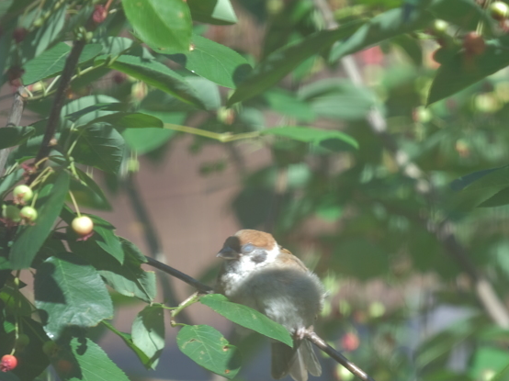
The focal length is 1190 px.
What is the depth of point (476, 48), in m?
0.633
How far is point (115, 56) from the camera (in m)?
0.618
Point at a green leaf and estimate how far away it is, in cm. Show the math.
Pixel: (288, 61)
Opposite edges: (228, 99), (357, 22)
Size in the image = √((357 − 228)² + (99 − 22)²) = 150 px
Actual size ≈ 8.4 cm
Depth = focal length × actual size / size in the image = 1190 × 8.4 / 150 = 66.6 cm
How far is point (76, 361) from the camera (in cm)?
60.0
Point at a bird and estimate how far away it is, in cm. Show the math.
Pixel: (275, 296)
Opposite edges: (241, 230), (316, 375)
Size in the image = √((316 − 241)² + (375 − 230)²) = 163 px
Actual size ≈ 12.6 cm
Depth = focal length × actual size / size in the image = 1190 × 12.6 / 163 = 92.0 cm
